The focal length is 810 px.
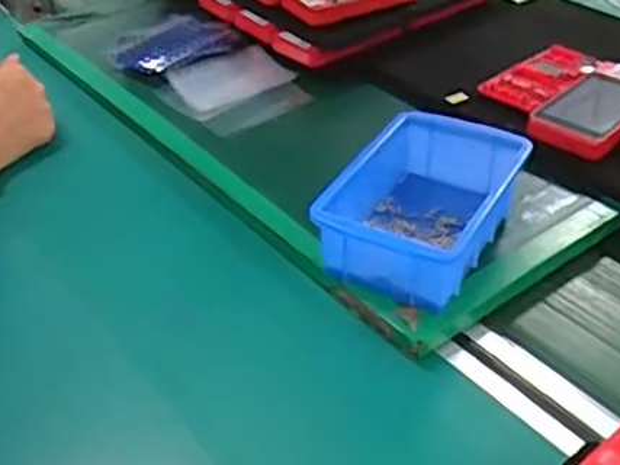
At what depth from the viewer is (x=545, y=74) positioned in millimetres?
717

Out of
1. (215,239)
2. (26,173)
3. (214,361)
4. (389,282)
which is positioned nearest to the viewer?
(389,282)

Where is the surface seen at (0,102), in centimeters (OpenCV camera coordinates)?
(-25.8, -10.9, 66.5)

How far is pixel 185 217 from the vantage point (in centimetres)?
80.2

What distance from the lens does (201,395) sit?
939 mm

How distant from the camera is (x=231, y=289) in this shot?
87.3cm

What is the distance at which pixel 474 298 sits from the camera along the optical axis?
0.516 metres

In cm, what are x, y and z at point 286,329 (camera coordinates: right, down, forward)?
(-2.7, 11.0, 92.1)

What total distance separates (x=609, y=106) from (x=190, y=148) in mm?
340

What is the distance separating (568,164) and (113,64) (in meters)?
0.432

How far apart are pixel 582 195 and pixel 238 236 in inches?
14.05

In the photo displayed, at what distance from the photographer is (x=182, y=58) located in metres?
0.759

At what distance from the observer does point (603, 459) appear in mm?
343

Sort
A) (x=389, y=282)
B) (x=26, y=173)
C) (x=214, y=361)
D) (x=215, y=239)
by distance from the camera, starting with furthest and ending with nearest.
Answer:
(x=214, y=361) → (x=215, y=239) → (x=26, y=173) → (x=389, y=282)

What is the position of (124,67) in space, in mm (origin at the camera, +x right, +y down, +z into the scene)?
(-181, -160, 780)

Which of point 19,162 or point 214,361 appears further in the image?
point 214,361

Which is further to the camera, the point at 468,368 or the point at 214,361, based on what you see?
the point at 214,361

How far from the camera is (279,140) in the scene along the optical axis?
2.388 feet

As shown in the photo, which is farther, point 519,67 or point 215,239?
point 215,239

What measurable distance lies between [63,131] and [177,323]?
0.260 metres

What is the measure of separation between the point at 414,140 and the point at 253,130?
0.167m

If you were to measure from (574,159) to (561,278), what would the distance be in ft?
0.372

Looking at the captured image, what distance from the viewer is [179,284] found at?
2.764 feet
